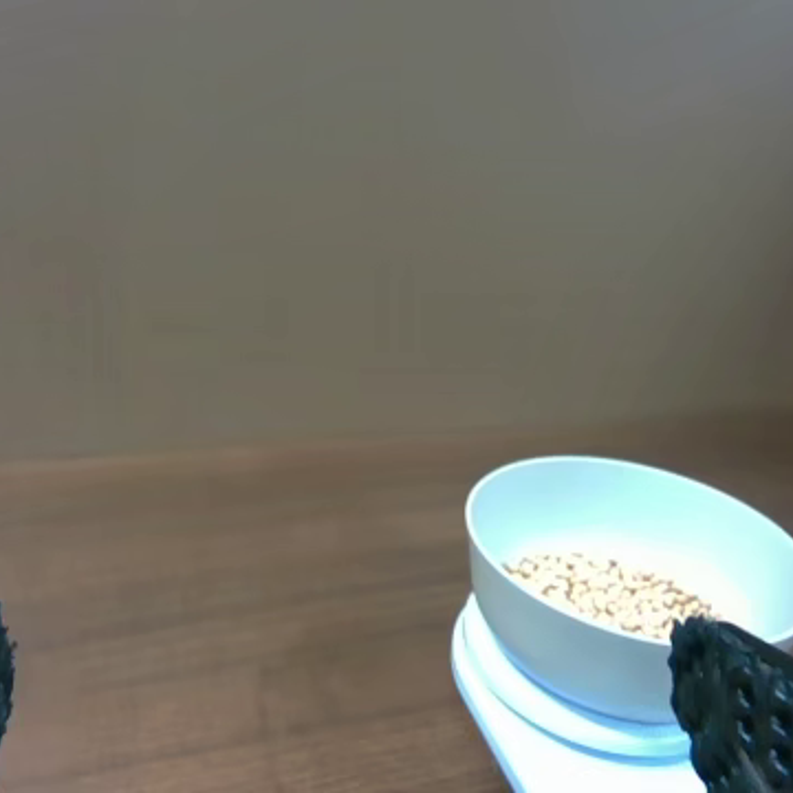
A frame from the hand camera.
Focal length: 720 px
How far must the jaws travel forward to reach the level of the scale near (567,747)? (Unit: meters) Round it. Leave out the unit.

0.15

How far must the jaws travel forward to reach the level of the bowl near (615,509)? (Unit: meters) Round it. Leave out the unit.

0.29

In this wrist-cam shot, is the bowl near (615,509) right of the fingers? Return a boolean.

true

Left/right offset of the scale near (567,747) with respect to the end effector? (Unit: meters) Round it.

right by 0.10

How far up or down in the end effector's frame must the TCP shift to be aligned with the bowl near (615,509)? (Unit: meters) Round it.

down by 0.18

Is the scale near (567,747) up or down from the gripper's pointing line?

down

